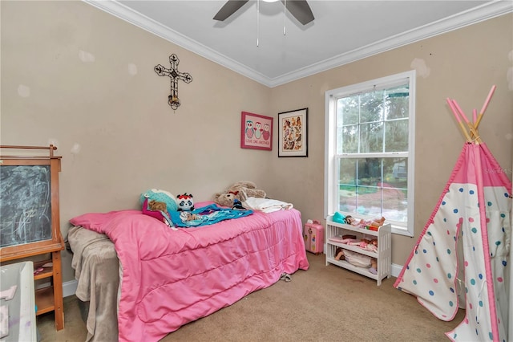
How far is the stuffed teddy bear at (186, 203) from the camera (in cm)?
246.7
